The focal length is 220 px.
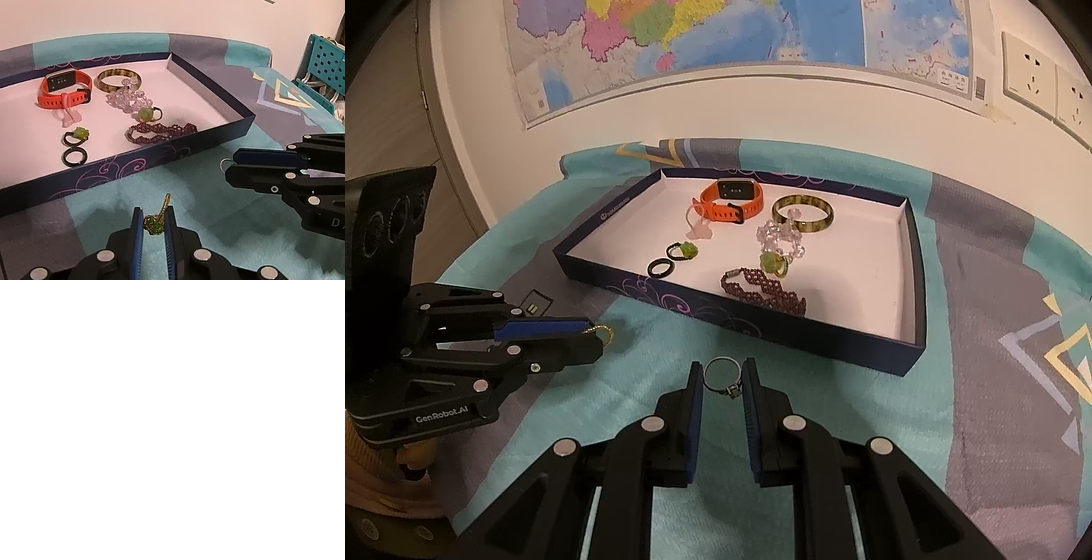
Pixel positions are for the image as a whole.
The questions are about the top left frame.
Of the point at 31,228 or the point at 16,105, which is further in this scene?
the point at 16,105

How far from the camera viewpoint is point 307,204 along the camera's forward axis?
0.10m

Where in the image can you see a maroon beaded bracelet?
[161,133]

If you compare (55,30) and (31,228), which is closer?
(31,228)

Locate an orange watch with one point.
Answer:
(65,89)

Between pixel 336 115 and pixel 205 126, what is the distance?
2.533 ft

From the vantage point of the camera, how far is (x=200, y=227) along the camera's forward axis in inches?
6.27

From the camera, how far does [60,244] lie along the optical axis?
12.3cm

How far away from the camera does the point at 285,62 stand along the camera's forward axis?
713 mm

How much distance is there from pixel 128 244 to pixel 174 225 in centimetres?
2.4

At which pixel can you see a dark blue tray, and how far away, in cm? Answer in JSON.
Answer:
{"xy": [111, 170], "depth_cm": 16.3}

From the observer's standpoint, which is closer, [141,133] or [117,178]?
[117,178]

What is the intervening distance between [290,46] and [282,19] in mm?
144

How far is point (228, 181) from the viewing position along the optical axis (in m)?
0.16

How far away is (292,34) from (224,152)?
0.67 meters

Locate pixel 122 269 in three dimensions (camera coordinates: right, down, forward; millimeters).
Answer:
(-18, 49, 70)

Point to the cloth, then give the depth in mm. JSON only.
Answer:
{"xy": [221, 223], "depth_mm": 165}

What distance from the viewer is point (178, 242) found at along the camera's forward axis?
0.09 meters

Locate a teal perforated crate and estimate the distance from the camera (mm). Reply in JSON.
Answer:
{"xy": [328, 68], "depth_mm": 674}

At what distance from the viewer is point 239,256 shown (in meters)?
0.15

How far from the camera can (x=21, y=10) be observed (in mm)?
233

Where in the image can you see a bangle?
(117, 78)

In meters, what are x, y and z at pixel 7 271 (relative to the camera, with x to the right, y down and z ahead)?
(-0.110, 0.087, 0.095)
